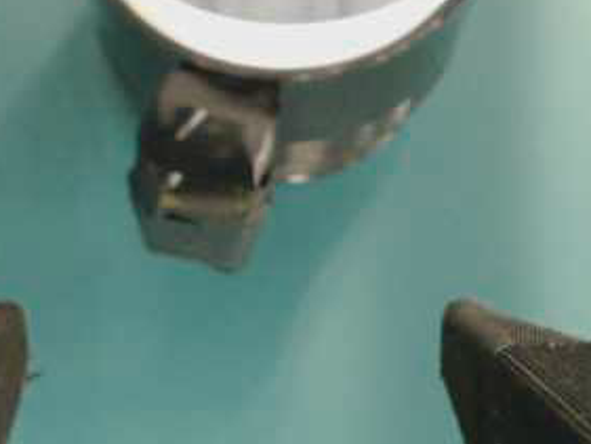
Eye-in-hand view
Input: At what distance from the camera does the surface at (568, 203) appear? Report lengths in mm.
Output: 267
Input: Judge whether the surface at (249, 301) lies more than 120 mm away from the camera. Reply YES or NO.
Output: YES
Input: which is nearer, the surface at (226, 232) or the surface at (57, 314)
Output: surface at (226, 232)
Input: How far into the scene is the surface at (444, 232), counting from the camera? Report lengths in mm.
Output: 265
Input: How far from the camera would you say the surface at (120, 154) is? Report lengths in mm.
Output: 266
